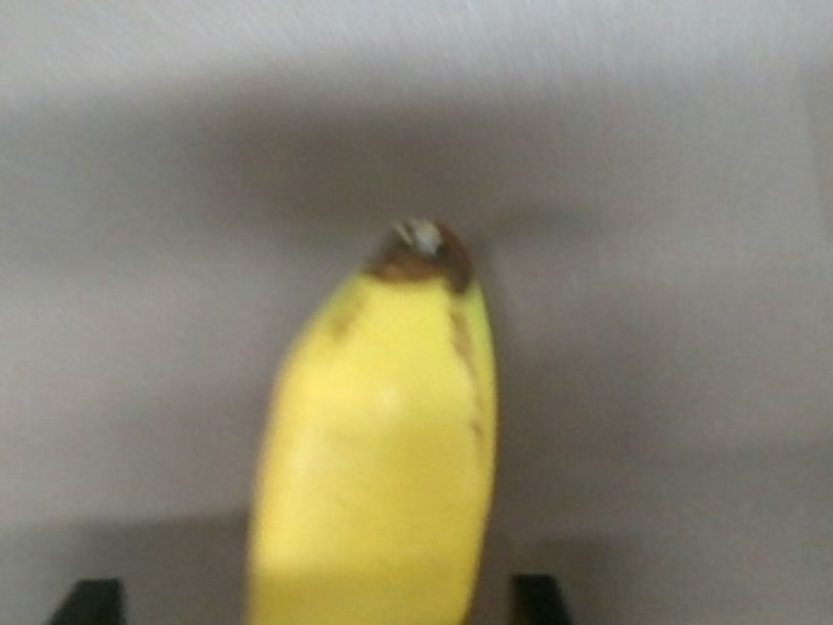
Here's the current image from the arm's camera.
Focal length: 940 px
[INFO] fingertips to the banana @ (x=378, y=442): 1.8 inches
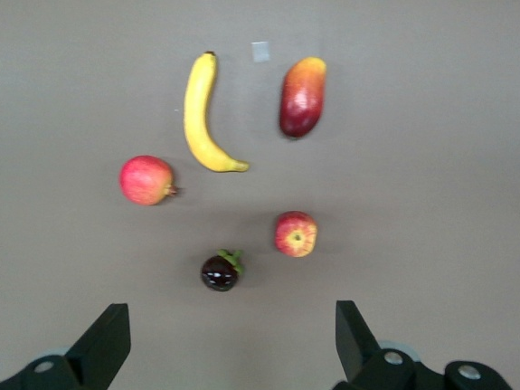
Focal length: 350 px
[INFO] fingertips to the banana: 15.7 inches
